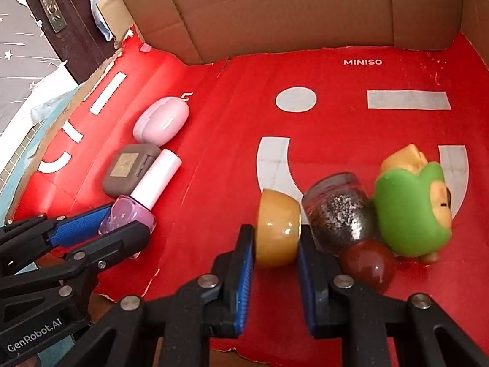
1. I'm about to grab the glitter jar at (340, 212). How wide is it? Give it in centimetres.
3.0 cm.
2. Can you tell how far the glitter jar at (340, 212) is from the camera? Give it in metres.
0.109 m.
